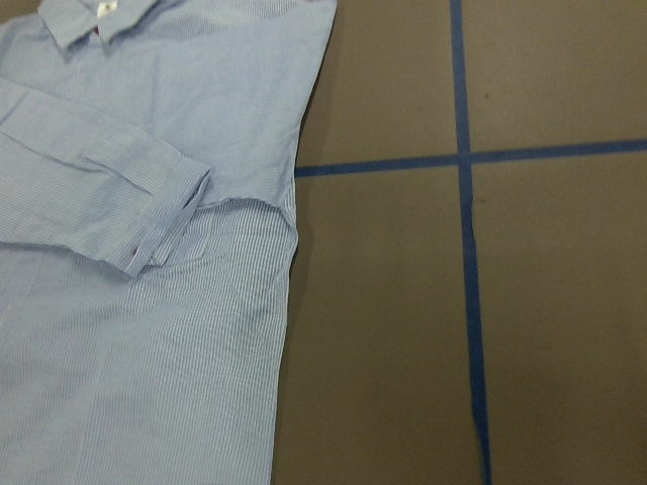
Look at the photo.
<question>How far from the camera would you say point (63, 225) is?</question>
<answer>Roughly 17.2 in</answer>
<question>depth from camera for point (247, 312)</question>
<answer>Roughly 14.3 in</answer>
<question>Compute the depth of point (354, 165) in camera coordinates.</question>
<answer>Roughly 15.4 in</answer>
<question>Which one is farther, camera-wise: point (630, 249) or point (278, 213)?</question>
<answer>Point (278, 213)</answer>
